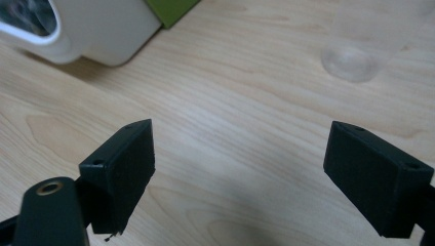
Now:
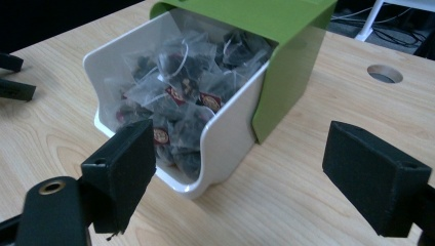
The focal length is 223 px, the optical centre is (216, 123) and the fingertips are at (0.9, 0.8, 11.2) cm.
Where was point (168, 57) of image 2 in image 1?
out of view
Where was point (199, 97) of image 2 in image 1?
out of view
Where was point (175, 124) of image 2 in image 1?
out of view
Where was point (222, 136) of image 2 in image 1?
out of view
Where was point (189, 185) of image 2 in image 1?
[46, 36]
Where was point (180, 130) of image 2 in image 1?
out of view
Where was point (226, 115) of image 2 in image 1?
out of view
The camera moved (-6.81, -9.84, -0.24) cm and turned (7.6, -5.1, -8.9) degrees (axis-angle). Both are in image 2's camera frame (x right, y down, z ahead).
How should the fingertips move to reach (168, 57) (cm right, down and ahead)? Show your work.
In image 1: out of view, so can't triangulate
Depth by eye ≈ 18.7 cm
Right of the camera = (x - centre x) · depth / focal length = (168 - 216) · 18.7 / 223 = -4.0 cm
Down from the camera = (y - centre y) · depth / focal length = (57 - 123) · 18.7 / 223 = -5.5 cm
Offset = (right, down, depth) - fingertips = (-4.0, -5.5, 18.7) - (0.9, 0.8, 11.2) = (-4.9, -6.3, 7.5) cm
Between the fingers? no
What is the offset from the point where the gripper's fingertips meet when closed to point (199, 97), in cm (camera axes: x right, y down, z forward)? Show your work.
In image 1: out of view, so can't triangulate
Depth by eye ≈ 18.1 cm
Right of the camera = (x - centre x) · depth / focal length = (199 - 216) · 18.1 / 223 = -1.4 cm
Down from the camera = (y - centre y) · depth / focal length = (97 - 123) · 18.1 / 223 = -2.1 cm
Offset = (right, down, depth) - fingertips = (-1.4, -2.1, 18.1) - (0.9, 0.8, 11.2) = (-2.3, -2.9, 6.9) cm
Between the fingers? no
